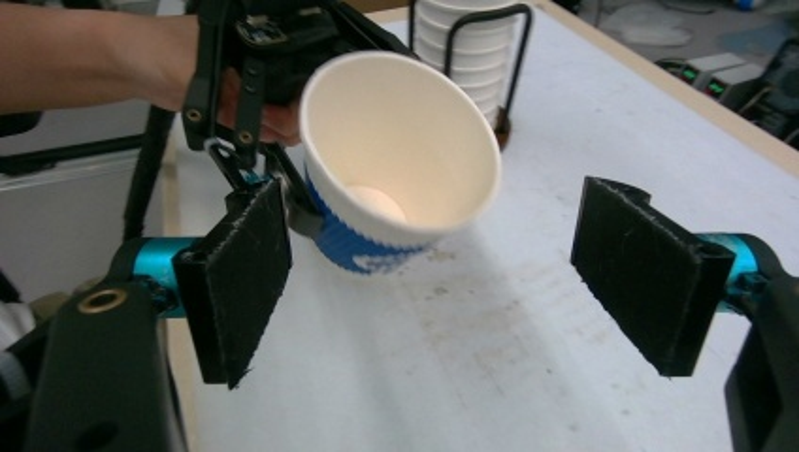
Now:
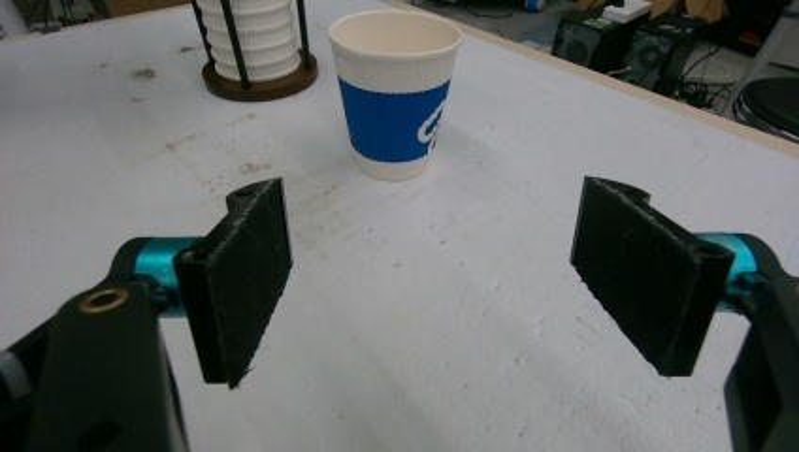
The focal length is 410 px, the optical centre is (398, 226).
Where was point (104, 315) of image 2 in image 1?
on the gripper
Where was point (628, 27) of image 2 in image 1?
out of view
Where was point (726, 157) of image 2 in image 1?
out of view
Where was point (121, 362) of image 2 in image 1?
on the gripper
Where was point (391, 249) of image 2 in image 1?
[568, 404]
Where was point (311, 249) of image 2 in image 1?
[488, 378]
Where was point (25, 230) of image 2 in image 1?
hidden
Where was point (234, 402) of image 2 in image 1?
out of view
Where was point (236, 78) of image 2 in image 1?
hidden
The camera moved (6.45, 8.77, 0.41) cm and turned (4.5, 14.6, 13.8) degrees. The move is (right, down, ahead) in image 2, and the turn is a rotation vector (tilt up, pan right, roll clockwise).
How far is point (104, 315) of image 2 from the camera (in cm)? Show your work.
Same point in image 1: it moves with the camera, so can't triangulate
Estimated depth ≈ 6.3 cm
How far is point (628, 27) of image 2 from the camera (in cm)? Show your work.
Same point in image 1: out of view, so can't triangulate
Estimated depth ≈ 144.7 cm
